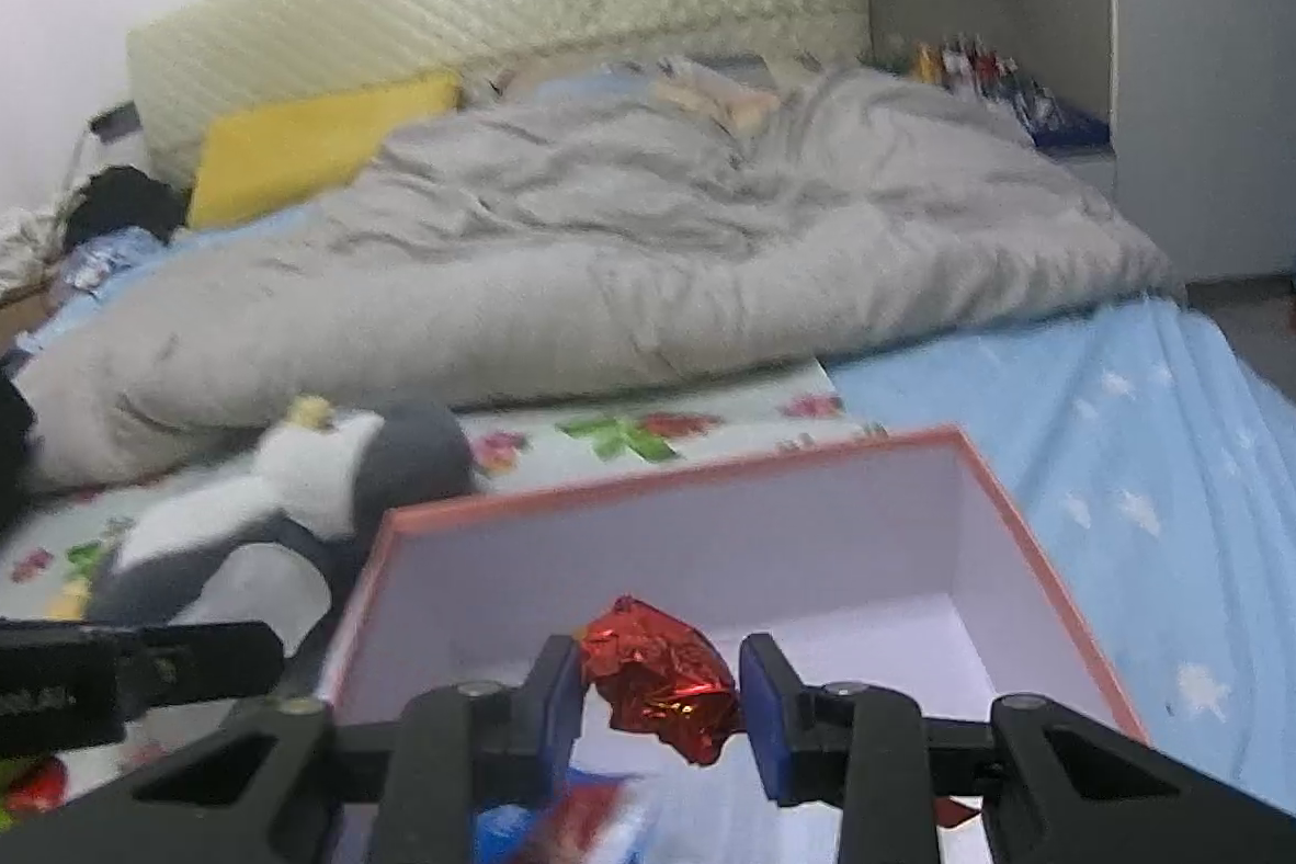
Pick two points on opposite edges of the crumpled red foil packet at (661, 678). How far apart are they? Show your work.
Real span ≈ 2.8 cm
Edges: (634, 734), (688, 624)
Span in pixels = √((688 − 634)² + (734 − 624)²) = 123 px
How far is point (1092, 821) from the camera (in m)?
0.065
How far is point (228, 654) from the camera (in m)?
0.155
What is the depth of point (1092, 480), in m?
0.521
